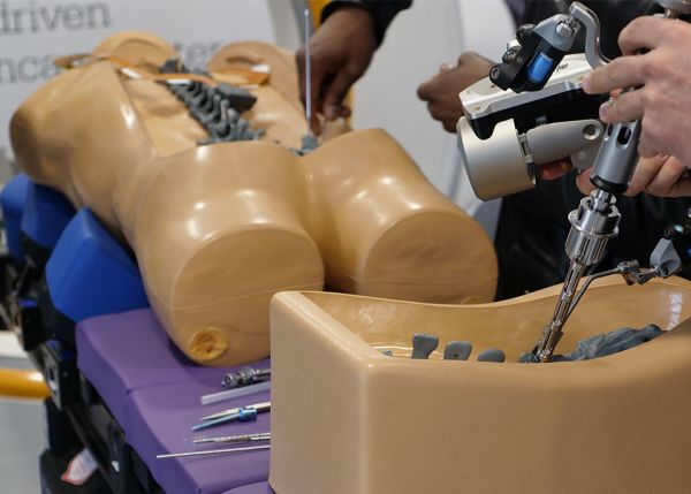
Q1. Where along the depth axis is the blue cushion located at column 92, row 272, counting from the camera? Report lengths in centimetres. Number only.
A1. 197.8

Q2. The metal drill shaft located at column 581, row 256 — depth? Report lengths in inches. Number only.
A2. 54.3

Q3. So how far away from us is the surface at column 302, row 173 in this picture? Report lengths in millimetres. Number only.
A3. 1934

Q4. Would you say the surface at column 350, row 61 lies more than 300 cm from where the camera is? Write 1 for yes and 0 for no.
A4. 0

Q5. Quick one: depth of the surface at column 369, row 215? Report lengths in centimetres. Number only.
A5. 184.3

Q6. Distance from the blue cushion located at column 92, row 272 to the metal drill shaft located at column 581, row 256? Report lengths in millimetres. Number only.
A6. 821

